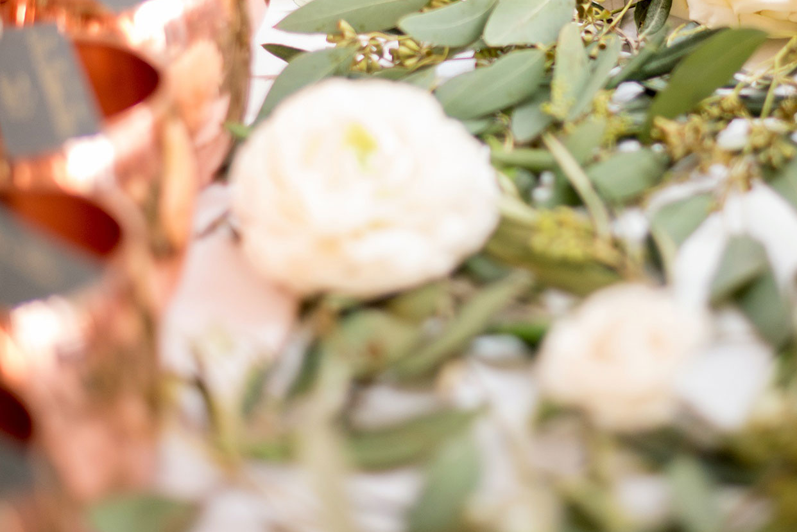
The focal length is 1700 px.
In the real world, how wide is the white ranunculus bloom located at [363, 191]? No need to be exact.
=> Around 3 in.
